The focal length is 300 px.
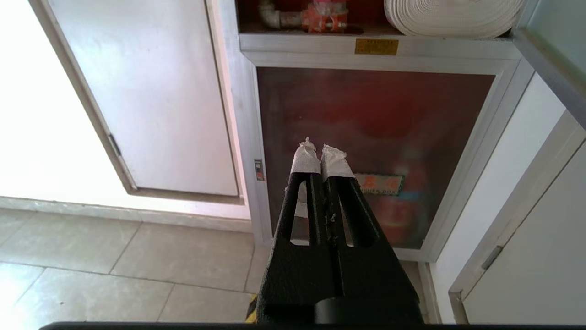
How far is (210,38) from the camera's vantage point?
0.911 m

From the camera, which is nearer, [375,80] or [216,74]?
[375,80]

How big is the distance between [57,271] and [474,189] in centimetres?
165.7

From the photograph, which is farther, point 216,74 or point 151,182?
point 151,182

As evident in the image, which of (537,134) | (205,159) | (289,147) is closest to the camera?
(537,134)

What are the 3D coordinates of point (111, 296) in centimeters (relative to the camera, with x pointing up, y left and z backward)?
(-53.1, 73.9, -119.2)

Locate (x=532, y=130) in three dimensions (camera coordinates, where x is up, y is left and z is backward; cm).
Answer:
(7.5, -50.4, -61.7)

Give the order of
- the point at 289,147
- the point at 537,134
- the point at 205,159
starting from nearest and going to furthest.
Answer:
the point at 537,134 → the point at 289,147 → the point at 205,159

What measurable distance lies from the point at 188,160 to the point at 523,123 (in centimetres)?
112.5

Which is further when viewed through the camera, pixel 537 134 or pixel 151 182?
pixel 151 182

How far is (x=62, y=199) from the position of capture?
57.73 inches

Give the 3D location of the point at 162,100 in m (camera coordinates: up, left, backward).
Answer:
(0.239, 0.478, -1.072)

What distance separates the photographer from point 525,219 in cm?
67.3

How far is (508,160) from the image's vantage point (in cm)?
69.3

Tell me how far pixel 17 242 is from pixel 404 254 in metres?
1.744

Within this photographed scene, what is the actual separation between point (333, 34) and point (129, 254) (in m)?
1.283

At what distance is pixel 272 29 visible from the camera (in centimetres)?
72.8

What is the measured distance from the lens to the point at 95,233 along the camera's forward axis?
1421 mm

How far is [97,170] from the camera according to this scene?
1.304 m

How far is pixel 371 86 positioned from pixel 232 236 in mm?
1000

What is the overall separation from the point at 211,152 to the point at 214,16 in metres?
0.516

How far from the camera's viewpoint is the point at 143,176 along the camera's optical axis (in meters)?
1.335

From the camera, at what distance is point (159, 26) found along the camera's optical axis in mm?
909
